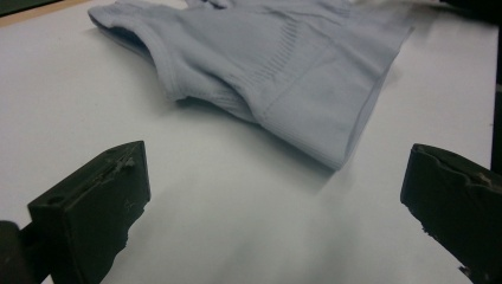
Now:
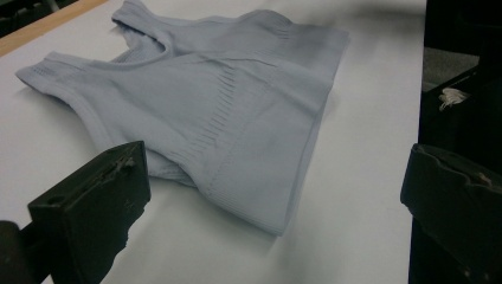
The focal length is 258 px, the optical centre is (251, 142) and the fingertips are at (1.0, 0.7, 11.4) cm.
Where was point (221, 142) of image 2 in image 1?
[280, 78]
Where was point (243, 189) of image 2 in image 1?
[300, 120]
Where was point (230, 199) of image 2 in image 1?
[287, 124]
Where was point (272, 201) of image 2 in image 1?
[331, 138]
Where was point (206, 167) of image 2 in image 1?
[264, 94]
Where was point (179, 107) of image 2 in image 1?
[240, 44]
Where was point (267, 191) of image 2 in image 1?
[325, 128]
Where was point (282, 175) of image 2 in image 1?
[340, 121]
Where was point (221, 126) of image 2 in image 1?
[281, 66]
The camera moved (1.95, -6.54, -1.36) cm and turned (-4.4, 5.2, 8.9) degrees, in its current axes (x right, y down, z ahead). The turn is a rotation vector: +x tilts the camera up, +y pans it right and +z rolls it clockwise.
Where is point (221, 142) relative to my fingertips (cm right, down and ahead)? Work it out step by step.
Match in image 1: (280, 78)
Lens distortion: small
Without the rotation = (280, 78) rotated by (4.4, -5.2, -8.9) degrees = (245, 55)
Disparity in y = 55 - 142 = -87 px
Pixels from centre = 55 - 142 = -87 px
Depth = (focal length * move down - pixels from centre * move ahead) / disparity = (258 * (-6.54) - (-87) * (-1.36)) / (-87) = (-1687.32 - 118.32) / (-87) = -1805.64 / (-87) = 20.8 cm
Right of the camera = (x - centre x) * depth / focal length = (221 - 251) * 20.8 / 258 = -2.4 cm
Down from the camera = (y - centre y) * depth / focal length = (142 - 142) * 20.8 / 258 = 0.0 cm
Offset = (right, down, depth) - fingertips = (-2.4, 0.0, 20.8) - (1.0, 0.7, 11.4) = (-3.4, -0.7, 9.4) cm
Is that point where the fingertips would close? no
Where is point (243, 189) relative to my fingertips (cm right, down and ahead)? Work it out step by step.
Match in image 1: (300, 120)
Lens distortion: small
Without the rotation = (300, 120) rotated by (4.4, -5.2, -8.9) degrees = (271, 95)
Disparity in y = 95 - 189 = -94 px
Pixels from centre = 95 - 142 = -47 px
Depth = (focal length * move down - pixels from centre * move ahead) / disparity = (258 * (-6.54) - (-47) * (-1.36)) / (-94) = (-1687.32 - 63.92) / (-94) = -1751.24 / (-94) = 18.6 cm
Right of the camera = (x - centre x) * depth / focal length = (243 - 251) * 18.6 / 258 = -0.6 cm
Down from the camera = (y - centre y) * depth / focal length = (189 - 142) * 18.6 / 258 = 3.4 cm
Offset = (right, down, depth) - fingertips = (-0.6, 3.4, 18.6) - (1.0, 0.7, 11.4) = (-1.6, 2.7, 7.2) cm
Is that point where the fingertips would close? no
